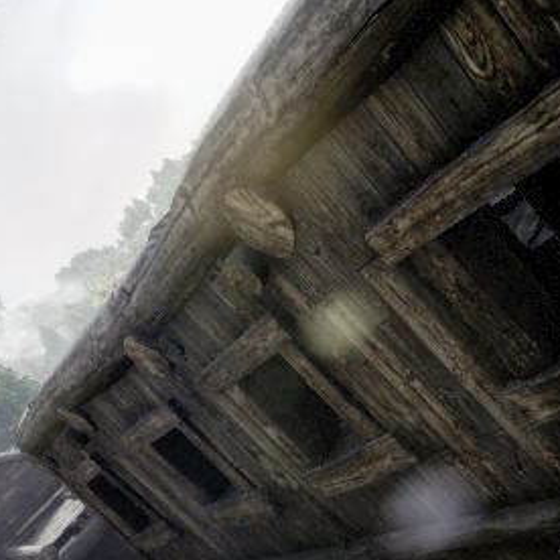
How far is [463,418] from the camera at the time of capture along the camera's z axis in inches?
147

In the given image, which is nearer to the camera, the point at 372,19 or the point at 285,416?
the point at 372,19

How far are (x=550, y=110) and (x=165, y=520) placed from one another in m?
6.71

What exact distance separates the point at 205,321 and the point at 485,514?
239cm

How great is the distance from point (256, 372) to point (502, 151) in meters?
2.93

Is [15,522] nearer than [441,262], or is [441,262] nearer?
[441,262]

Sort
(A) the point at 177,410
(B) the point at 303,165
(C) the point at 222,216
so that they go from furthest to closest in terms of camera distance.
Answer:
(A) the point at 177,410 → (C) the point at 222,216 → (B) the point at 303,165

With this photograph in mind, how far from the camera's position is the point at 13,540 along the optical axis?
16256 mm

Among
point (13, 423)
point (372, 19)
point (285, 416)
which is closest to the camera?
point (372, 19)

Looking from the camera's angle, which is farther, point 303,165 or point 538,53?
point 303,165

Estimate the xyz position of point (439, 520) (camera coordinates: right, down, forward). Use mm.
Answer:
(1186, 1791, 4512)

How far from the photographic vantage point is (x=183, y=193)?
4.03 m

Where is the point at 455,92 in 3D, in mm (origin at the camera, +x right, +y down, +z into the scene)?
(723, -737, 2728)

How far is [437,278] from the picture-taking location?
3212 mm

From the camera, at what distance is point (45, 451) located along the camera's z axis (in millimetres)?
8567

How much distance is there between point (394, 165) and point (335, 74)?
0.46 metres

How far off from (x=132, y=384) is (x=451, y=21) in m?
4.49

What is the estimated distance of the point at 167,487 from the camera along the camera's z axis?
280 inches

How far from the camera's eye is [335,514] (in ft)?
17.7

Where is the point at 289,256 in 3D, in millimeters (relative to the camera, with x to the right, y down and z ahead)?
(73, -110, 3819)

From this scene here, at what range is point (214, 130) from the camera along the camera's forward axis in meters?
3.63

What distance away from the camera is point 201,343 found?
196 inches

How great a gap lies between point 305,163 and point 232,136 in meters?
0.39
